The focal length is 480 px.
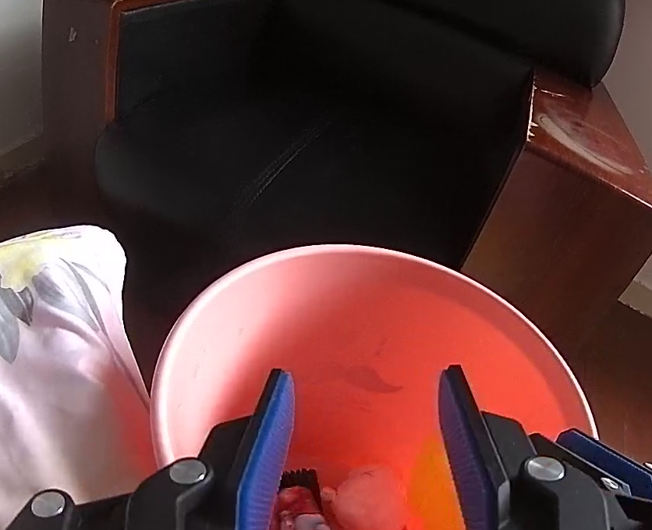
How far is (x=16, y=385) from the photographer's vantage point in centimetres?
20.7

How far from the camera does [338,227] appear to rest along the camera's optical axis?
0.587 m

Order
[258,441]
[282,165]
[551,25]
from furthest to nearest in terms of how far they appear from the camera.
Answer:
[551,25], [282,165], [258,441]

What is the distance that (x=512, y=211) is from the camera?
0.466 metres

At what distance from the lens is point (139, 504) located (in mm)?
72

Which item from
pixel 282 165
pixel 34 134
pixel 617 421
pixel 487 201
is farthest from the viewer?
pixel 34 134

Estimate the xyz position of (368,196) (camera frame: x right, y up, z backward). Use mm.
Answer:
(57, 93, -648)

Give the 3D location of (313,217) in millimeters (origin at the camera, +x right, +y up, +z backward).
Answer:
(-16, 58, -591)

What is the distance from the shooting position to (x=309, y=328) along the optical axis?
0.318 meters

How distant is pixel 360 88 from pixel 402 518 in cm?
77.6

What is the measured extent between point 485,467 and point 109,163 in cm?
68.8

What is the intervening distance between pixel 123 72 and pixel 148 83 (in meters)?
0.067

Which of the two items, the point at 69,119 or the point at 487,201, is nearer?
the point at 487,201

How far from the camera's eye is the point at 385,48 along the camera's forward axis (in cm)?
86.6

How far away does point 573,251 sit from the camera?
1.504 feet

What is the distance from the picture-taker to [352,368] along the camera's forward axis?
0.352 meters

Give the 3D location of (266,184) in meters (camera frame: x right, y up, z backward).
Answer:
(-0.078, 0.103, -0.615)

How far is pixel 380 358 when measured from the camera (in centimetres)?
34.4

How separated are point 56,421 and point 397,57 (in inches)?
33.89

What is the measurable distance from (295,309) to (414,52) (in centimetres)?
72.9

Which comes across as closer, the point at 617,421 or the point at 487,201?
the point at 487,201

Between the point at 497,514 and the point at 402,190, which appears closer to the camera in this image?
the point at 497,514

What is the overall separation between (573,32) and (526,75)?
144mm
